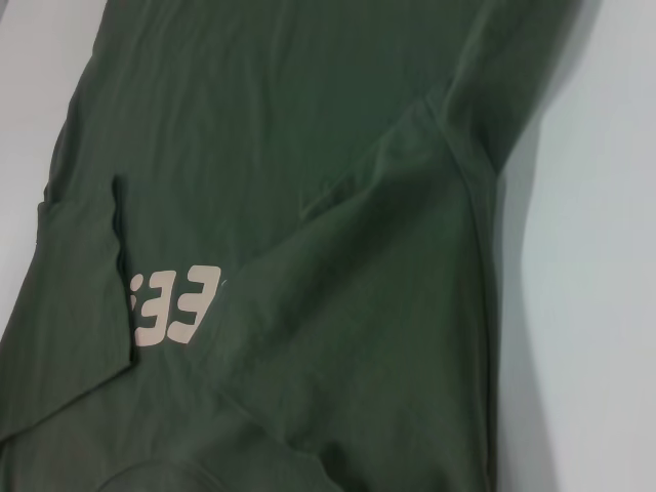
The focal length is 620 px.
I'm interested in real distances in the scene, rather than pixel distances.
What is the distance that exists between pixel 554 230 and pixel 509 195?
0.095 feet

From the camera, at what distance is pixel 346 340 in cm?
31.7

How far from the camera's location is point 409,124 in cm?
34.8

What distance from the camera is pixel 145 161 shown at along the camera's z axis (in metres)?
0.51

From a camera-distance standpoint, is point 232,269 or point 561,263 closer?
point 561,263

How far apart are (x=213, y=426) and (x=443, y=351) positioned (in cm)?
15.3

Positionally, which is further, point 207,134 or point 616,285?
point 207,134

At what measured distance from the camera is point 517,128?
1.000 ft

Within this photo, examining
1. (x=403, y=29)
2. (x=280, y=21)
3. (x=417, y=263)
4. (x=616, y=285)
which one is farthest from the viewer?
(x=280, y=21)

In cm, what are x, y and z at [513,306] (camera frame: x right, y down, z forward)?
(7.9, 2.6, 27.4)

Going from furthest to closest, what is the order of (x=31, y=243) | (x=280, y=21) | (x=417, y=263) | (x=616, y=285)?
(x=31, y=243), (x=280, y=21), (x=417, y=263), (x=616, y=285)

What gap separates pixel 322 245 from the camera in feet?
1.09

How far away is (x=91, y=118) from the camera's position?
0.59m

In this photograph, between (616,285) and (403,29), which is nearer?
(616,285)

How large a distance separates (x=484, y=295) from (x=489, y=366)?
1.25 inches

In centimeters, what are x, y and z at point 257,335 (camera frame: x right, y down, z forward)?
(-4.4, 5.1, 35.9)

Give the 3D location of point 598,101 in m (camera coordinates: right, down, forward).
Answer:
(0.120, -0.066, 0.285)

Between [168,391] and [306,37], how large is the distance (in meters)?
0.26

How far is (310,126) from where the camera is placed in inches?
15.79

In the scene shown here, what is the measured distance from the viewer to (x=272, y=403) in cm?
33.8

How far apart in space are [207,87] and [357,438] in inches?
12.46

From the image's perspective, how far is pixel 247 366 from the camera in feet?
1.18

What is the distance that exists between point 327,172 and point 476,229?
11.3cm
